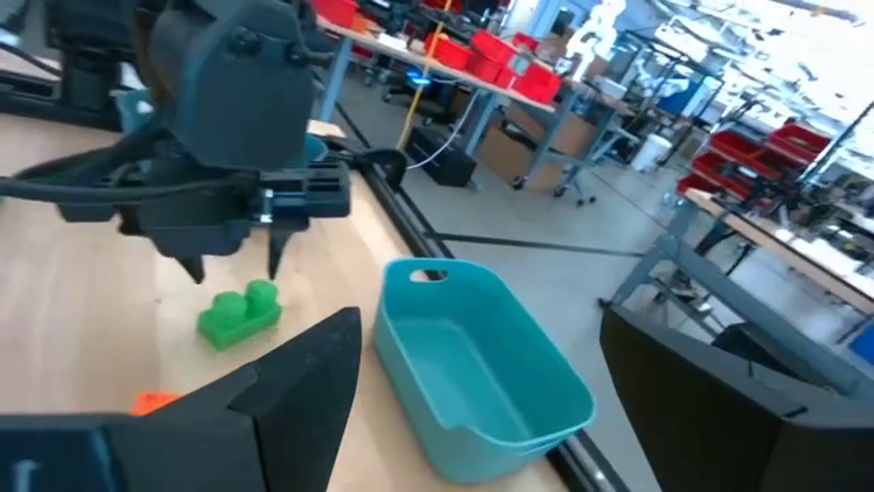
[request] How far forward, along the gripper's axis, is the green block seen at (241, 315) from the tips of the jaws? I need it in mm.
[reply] 215 millimetres.
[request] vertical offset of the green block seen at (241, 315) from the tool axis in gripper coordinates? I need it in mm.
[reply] Down 119 millimetres.
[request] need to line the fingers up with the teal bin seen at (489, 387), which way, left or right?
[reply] Right.
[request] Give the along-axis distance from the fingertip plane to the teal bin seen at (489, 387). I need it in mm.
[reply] 267 millimetres.
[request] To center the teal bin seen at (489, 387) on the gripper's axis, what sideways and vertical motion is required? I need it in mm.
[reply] Right 39 millimetres, then down 229 millimetres.
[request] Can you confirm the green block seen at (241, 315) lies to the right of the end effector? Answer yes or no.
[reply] No.
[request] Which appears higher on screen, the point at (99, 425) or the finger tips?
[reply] The finger tips.
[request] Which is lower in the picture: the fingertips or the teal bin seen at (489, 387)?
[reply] The teal bin seen at (489, 387).
